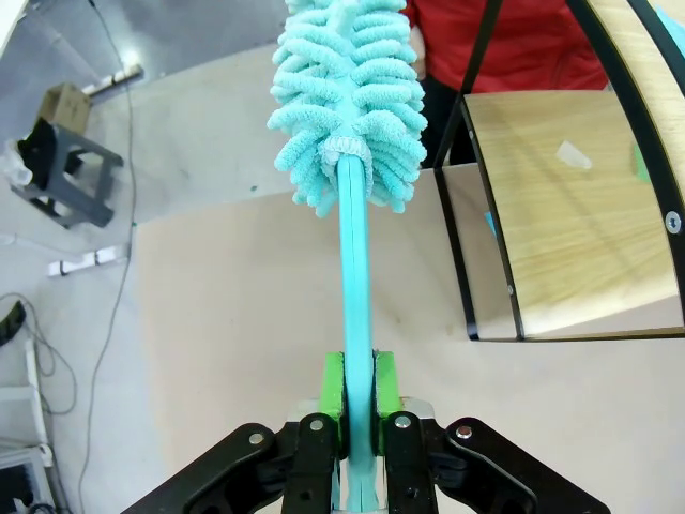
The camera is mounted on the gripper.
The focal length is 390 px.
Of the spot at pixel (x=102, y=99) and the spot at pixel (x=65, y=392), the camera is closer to the spot at pixel (x=65, y=392).
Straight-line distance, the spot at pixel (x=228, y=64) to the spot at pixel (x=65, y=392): 1.7m.
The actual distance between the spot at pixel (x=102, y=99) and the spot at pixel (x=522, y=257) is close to 2.2m.
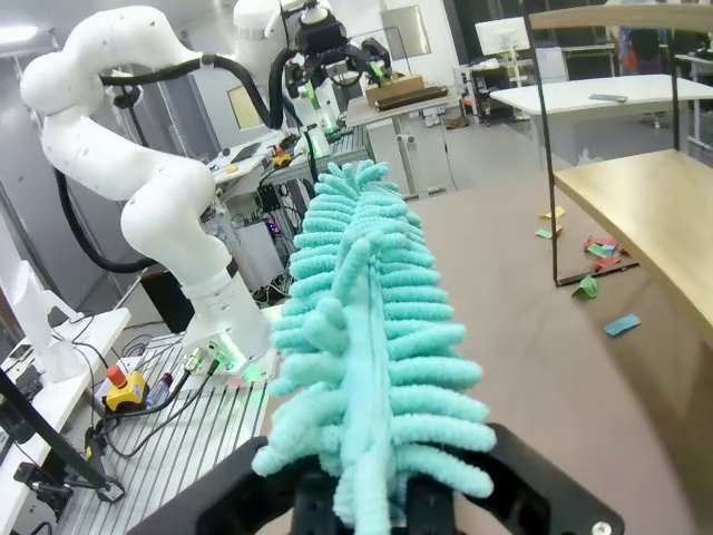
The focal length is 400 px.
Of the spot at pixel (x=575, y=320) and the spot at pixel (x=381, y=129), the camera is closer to the spot at pixel (x=575, y=320).
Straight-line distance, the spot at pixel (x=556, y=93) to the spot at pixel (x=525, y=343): 1.6m.
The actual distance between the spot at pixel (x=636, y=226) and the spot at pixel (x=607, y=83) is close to 1.9m.
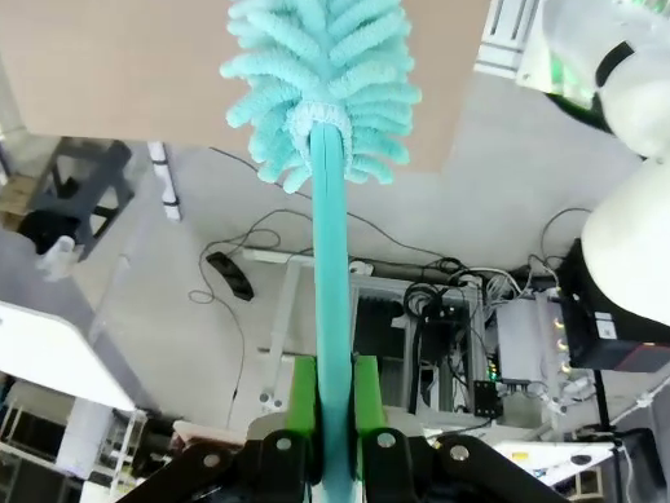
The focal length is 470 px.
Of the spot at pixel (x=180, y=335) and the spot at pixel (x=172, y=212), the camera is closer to the spot at pixel (x=172, y=212).
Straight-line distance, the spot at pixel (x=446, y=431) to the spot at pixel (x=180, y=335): 2.0m.
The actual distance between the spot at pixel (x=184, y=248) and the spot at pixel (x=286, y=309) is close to 0.7m.
